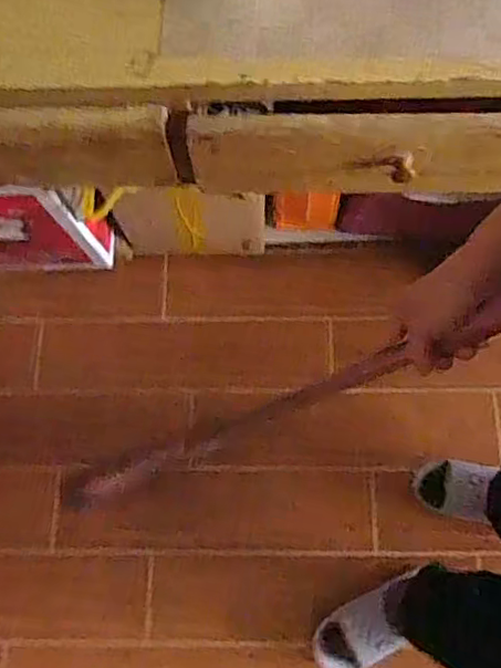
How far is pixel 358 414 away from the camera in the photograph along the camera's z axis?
1.314 metres

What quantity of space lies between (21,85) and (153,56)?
13.6 centimetres

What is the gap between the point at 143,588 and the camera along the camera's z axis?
1.225m

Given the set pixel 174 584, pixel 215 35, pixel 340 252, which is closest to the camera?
pixel 215 35

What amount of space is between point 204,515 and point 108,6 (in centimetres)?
91.2

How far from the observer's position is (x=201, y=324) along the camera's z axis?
4.436 ft

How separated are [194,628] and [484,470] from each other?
2.001 feet

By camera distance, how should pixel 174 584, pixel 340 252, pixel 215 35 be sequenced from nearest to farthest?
pixel 215 35
pixel 174 584
pixel 340 252

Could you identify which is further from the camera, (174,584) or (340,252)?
(340,252)

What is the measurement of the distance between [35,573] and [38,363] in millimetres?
403

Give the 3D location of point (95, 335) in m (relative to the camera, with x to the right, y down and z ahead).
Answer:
(-0.325, -0.002, 1.356)

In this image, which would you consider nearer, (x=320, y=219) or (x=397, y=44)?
(x=397, y=44)

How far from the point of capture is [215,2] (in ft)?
2.173

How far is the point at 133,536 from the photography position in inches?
48.71

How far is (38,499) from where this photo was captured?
4.205ft

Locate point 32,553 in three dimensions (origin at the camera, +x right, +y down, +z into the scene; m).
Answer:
(-0.408, 0.404, 1.242)

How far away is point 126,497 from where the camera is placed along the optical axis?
4.045ft

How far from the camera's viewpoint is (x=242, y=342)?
1.349 metres

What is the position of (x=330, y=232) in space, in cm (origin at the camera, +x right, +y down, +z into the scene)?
(16.7, -21.8, 134.2)

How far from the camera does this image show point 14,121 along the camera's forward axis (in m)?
0.669

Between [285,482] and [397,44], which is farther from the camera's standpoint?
[285,482]

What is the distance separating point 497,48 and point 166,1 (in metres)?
0.350

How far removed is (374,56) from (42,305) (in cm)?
94.6
